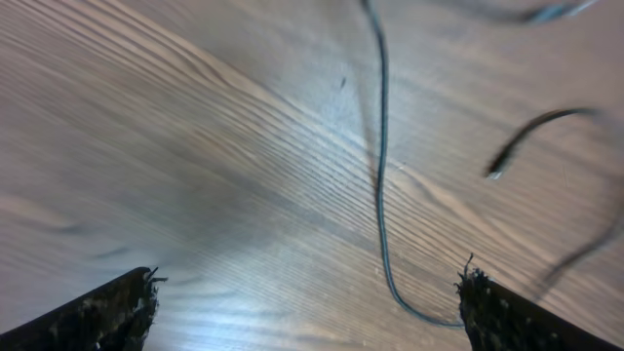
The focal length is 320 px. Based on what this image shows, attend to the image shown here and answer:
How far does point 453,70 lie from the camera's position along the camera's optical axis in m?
0.268

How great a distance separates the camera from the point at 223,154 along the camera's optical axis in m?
0.249

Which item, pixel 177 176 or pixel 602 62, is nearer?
pixel 177 176

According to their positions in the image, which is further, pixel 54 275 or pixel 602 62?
pixel 602 62

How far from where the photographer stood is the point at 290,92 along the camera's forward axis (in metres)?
0.250

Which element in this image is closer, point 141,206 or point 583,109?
point 141,206

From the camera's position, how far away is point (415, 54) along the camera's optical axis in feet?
0.856

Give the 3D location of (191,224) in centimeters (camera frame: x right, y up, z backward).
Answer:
(-9.8, -3.9, -25.4)

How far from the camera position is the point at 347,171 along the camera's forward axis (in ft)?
0.876

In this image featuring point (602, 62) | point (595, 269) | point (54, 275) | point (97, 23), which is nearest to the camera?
point (97, 23)

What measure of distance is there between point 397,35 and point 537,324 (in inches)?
9.49

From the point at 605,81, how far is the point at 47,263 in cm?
50.5

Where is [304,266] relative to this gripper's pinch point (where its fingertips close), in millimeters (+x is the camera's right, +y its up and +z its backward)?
(-6, -45, -179)

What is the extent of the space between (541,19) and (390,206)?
210 millimetres

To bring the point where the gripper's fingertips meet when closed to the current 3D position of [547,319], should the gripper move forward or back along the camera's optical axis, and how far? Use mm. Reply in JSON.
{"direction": "back", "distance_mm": 30}

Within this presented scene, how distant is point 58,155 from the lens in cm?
23.1

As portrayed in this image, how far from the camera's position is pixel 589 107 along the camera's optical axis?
29.4 cm

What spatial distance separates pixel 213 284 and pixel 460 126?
25.2cm

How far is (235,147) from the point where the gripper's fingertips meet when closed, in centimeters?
17.5

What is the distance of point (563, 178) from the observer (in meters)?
0.302

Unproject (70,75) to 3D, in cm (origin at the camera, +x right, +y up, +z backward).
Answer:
(-17.3, 7.2, -22.4)

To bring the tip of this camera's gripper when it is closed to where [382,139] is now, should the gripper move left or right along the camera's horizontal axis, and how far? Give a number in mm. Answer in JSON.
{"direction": "right", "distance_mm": 60}

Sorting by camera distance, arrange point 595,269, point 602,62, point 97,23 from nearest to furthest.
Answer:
point 97,23, point 602,62, point 595,269

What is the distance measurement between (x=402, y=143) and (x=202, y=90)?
0.167m

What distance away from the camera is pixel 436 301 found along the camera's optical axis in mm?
301

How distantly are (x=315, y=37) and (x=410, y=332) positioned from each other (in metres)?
0.280

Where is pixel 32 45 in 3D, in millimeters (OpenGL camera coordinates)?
(-194, 91, -218)
